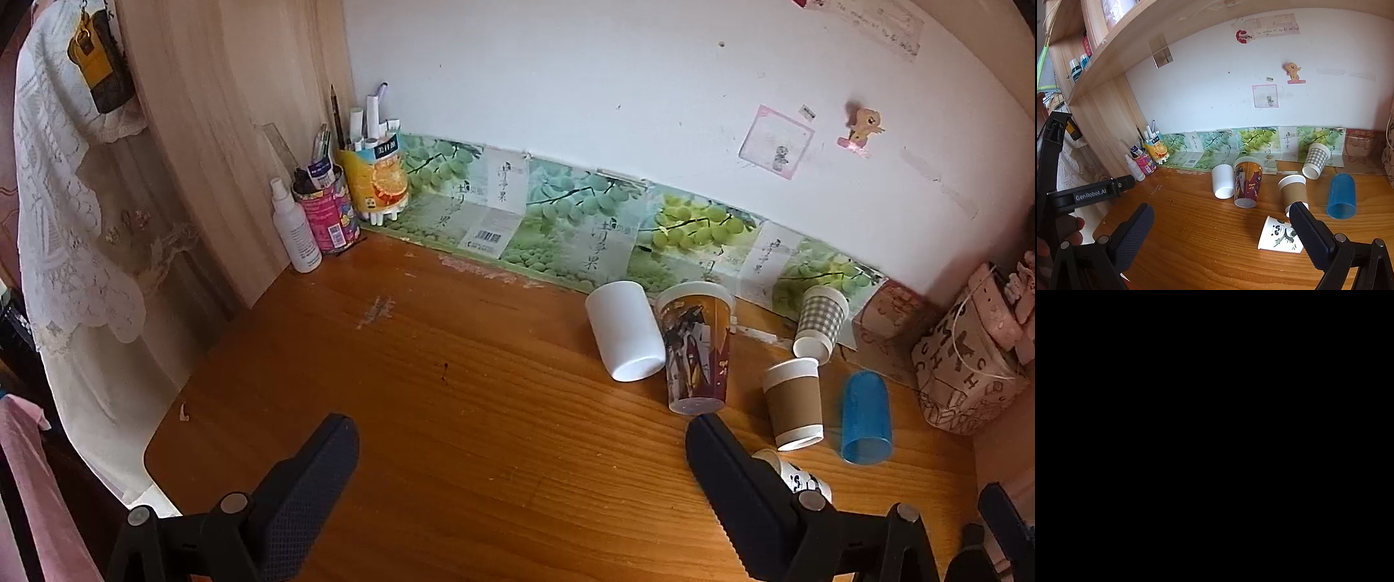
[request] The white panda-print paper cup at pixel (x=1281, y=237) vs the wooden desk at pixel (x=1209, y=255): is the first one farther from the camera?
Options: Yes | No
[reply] No
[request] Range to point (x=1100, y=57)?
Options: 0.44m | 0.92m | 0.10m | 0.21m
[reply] 0.21m
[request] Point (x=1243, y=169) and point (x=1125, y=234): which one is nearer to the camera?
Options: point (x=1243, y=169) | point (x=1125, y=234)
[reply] point (x=1125, y=234)
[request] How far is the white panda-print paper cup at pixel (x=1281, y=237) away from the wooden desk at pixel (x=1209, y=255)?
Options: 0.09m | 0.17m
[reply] 0.17m
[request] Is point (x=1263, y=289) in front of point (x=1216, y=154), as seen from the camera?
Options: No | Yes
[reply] Yes
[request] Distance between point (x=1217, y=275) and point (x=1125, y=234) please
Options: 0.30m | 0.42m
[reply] 0.30m
